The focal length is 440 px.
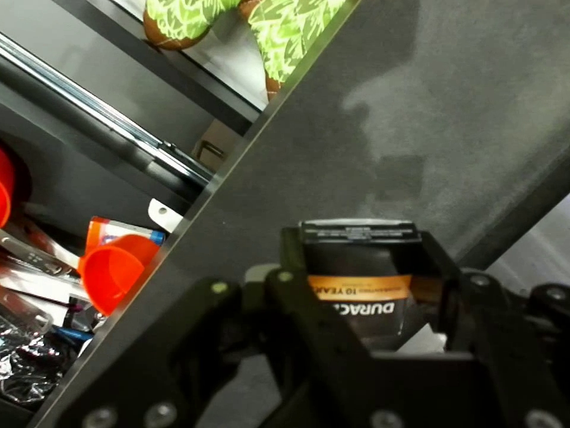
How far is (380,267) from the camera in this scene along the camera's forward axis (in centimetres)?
15.6

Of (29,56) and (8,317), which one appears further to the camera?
(8,317)

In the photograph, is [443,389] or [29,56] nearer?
[443,389]

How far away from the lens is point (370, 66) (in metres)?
0.246

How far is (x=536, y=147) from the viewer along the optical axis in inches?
10.57

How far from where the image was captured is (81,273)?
389 millimetres

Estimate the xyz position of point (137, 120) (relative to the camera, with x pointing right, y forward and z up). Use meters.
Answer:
(-0.131, 0.384, 0.082)

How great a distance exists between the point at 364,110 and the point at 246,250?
11.5 centimetres

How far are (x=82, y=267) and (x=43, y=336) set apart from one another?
103 mm

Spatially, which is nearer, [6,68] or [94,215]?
[6,68]

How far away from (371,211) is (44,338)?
35.3 centimetres

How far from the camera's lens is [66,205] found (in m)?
0.411

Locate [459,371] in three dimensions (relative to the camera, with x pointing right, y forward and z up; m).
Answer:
(0.037, 0.093, -0.033)

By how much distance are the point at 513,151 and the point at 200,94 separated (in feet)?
0.686

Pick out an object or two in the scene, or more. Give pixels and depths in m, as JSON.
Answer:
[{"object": "counter", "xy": [316, 148], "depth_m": 0.262}, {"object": "black square box", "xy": [361, 286], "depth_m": 0.157}]

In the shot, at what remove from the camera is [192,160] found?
381mm

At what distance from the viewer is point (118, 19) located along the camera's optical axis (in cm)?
32.7

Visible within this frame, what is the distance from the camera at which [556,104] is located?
259 mm
